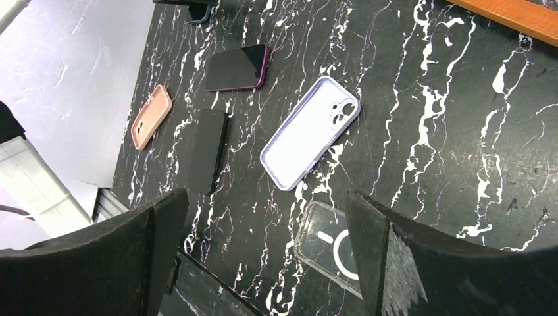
the point at (338, 288) depth from viewpoint = 0.328 m.
farther from lens, the point at (428, 64) or the point at (499, 81) = The point at (428, 64).
distance from camera to the point at (485, 30) = 0.271 m.
the point at (341, 269) z-depth = 0.327 m.
excess range of the point at (77, 182) relative to the point at (391, 250) = 0.639 m.
the point at (391, 250) / the point at (485, 30) distance = 0.288 m.
